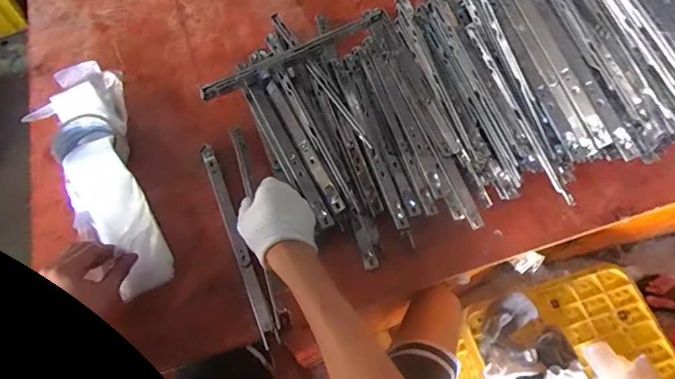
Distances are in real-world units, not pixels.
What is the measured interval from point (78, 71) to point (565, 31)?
708 mm

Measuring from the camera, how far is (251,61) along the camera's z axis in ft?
2.181

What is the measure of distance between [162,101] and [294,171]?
269mm

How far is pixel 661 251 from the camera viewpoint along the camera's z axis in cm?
126.3

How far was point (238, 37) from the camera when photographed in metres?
0.746

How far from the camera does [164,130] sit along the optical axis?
0.669 metres

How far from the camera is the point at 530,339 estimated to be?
2.867 feet

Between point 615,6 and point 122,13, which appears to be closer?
point 615,6

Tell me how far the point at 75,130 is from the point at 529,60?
25.77 inches

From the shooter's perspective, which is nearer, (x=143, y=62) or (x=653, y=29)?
(x=653, y=29)

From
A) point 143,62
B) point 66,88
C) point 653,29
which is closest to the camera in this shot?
point 653,29

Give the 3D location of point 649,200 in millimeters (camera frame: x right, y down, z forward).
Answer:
(453, 16, 620)

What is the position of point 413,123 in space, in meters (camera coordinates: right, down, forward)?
(0.113, -0.099, 0.639)

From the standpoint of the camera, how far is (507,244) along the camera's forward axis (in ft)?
1.915

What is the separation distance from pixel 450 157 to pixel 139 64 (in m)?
0.518

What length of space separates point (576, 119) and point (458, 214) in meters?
0.208

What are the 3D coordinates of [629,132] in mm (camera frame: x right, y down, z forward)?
(388, -75, 567)

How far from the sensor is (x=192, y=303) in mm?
534

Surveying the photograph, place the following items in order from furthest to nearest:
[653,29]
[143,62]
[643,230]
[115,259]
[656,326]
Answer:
[643,230], [656,326], [143,62], [653,29], [115,259]

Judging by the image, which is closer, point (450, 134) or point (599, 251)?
point (450, 134)

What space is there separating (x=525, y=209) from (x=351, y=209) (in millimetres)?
251

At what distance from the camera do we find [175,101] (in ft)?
2.246

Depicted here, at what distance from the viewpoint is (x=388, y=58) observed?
68.7cm
